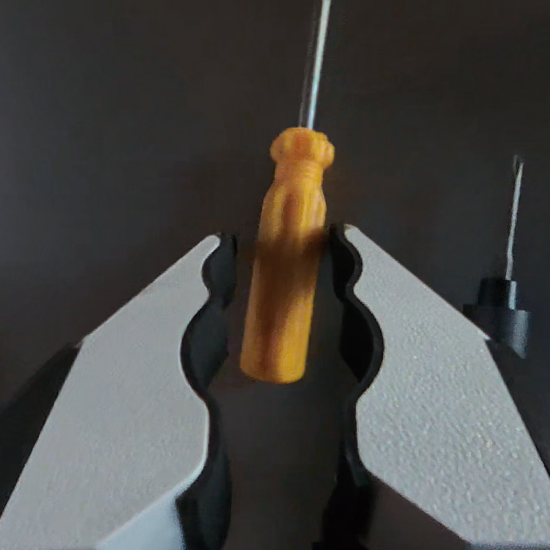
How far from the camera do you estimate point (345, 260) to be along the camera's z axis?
12.6 centimetres

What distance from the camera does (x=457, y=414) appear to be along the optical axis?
80 mm

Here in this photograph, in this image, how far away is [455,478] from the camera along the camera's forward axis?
0.231 feet

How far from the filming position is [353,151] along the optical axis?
0.158m

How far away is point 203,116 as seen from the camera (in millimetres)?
172

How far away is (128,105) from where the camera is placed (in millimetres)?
179

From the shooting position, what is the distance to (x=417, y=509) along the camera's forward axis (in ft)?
0.217

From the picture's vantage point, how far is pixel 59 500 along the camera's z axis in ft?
0.227
